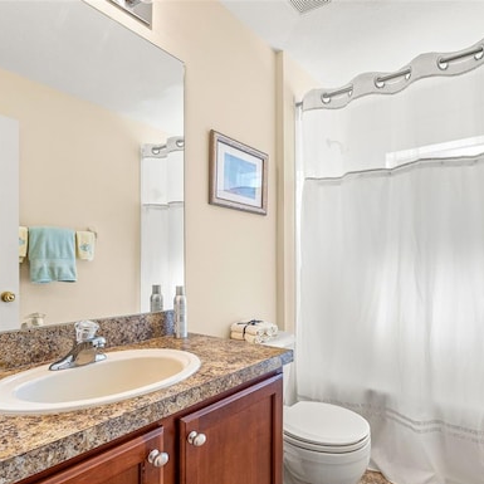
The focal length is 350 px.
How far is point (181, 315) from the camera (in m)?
1.41
